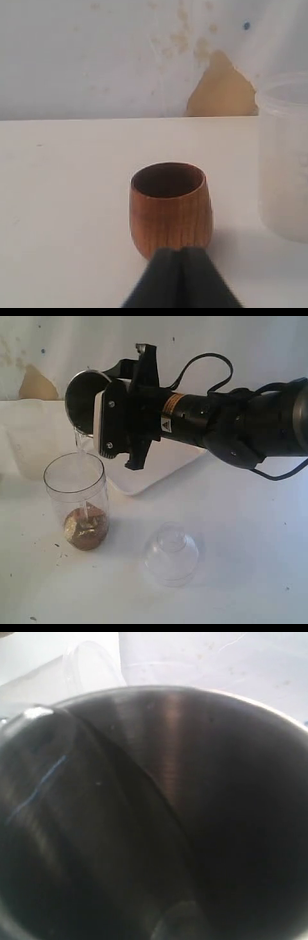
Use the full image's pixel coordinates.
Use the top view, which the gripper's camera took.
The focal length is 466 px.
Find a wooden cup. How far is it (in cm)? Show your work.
Location: (169, 207)
Opposite edges: (129, 215), (209, 200)
Size in the image = √((209 − 129)² + (215 − 200)²) = 81 px
Real size ≈ 6.9 cm
Depth = focal length × real size / size in the image = 466 × 6.9 / 81 = 39.7 cm
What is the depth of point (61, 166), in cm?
61.0
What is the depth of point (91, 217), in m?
0.499
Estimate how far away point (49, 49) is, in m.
0.747
